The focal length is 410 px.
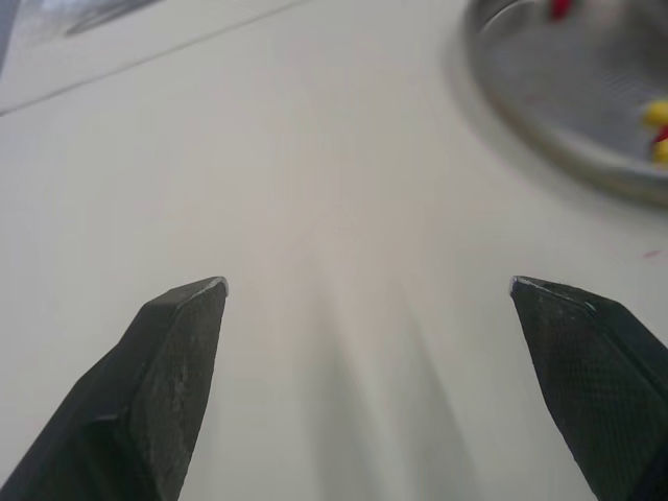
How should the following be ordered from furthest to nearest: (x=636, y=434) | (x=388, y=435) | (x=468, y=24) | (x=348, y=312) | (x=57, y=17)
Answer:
1. (x=57, y=17)
2. (x=468, y=24)
3. (x=348, y=312)
4. (x=388, y=435)
5. (x=636, y=434)

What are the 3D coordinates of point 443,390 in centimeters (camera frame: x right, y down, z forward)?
(3.6, 4.8, 14.0)

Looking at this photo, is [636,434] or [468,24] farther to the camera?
[468,24]

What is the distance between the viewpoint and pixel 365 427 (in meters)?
0.14

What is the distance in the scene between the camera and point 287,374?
0.15m

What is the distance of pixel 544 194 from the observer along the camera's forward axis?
0.17 meters

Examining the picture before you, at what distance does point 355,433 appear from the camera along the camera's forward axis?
0.14 metres

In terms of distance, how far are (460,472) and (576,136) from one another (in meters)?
0.15

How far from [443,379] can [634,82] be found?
0.17 meters

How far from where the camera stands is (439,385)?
0.463 ft

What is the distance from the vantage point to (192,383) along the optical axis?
0.251ft

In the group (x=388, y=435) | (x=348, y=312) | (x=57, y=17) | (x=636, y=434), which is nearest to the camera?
(x=636, y=434)

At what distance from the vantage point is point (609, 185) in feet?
0.53

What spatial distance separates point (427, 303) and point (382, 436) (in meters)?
0.05

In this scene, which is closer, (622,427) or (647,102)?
(622,427)

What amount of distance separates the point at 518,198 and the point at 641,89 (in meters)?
0.09

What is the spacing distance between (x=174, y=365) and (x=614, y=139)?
7.72 inches

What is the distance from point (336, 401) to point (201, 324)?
0.255ft

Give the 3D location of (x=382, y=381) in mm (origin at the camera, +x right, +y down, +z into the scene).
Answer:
(16, 47, 146)

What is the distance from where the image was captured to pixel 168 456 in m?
0.07

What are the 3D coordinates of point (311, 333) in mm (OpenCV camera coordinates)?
(-10, 33, 161)

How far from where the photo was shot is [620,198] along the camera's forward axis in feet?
0.53

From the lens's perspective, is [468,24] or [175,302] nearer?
[175,302]
